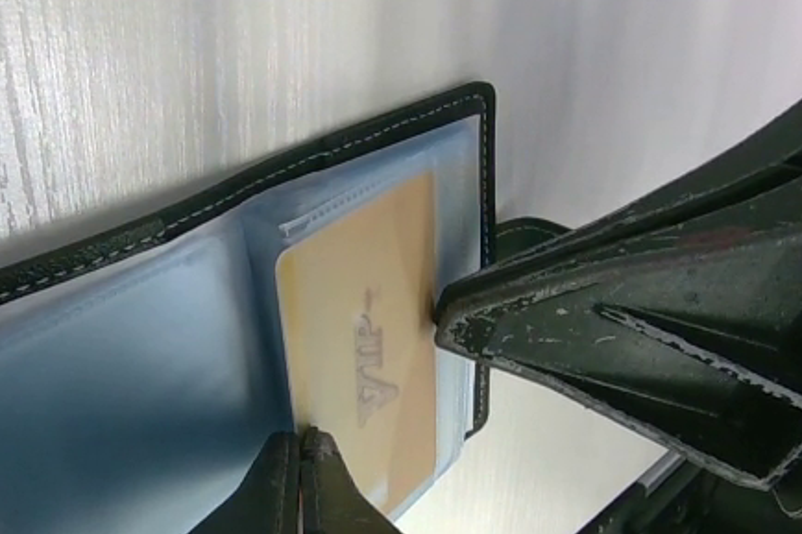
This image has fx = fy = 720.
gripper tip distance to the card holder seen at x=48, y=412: 5 cm
